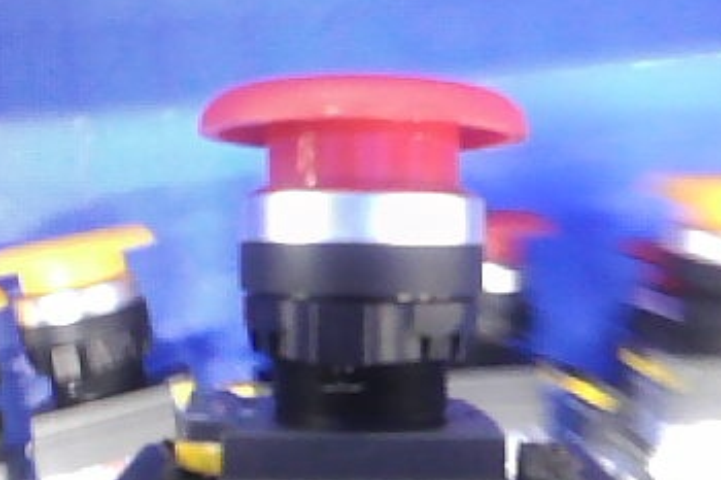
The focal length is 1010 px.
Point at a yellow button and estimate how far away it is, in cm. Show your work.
Location: (50, 266)
Endpoints: (63, 237), (73, 288)
Span in pixels = √((73 - 63)² + (288 - 237)²) = 52 px
True span ≈ 1.2 cm
Depth = focal length × true span / span in pixels = 1010 × 1.2 / 52 = 23.3 cm
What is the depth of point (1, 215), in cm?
25.7
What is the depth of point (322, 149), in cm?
10.6
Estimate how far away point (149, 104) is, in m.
0.263
